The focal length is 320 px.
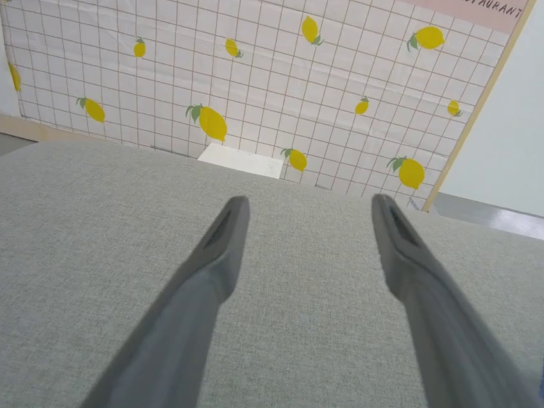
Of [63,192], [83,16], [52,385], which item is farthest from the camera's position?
[83,16]

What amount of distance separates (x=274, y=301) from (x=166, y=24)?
0.768 m

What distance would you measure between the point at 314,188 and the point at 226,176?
117mm

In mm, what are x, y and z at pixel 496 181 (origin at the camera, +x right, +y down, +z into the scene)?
(795, -77, 1037)

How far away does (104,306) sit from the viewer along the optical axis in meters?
0.218

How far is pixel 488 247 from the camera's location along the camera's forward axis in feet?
1.188

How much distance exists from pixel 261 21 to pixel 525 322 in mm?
750

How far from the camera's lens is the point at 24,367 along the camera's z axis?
0.181 metres

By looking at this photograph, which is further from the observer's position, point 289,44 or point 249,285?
point 289,44

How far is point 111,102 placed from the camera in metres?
0.891

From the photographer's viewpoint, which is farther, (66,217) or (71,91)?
(71,91)

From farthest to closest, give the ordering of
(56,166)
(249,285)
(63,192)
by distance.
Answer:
(56,166)
(63,192)
(249,285)

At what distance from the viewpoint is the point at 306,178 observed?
929 millimetres

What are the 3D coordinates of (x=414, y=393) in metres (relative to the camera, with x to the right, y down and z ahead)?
(0.091, 0.122, 0.198)

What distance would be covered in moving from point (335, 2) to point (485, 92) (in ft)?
1.442

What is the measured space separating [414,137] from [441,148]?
8.3cm

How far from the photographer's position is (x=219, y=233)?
93 mm

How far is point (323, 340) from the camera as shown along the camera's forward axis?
8.67 inches

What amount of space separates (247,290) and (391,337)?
0.366 feet

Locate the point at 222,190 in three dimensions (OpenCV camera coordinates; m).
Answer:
(-0.054, -0.016, 0.356)

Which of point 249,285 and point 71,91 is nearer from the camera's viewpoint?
point 249,285

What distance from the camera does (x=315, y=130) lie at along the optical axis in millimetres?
850

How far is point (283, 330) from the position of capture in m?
0.222
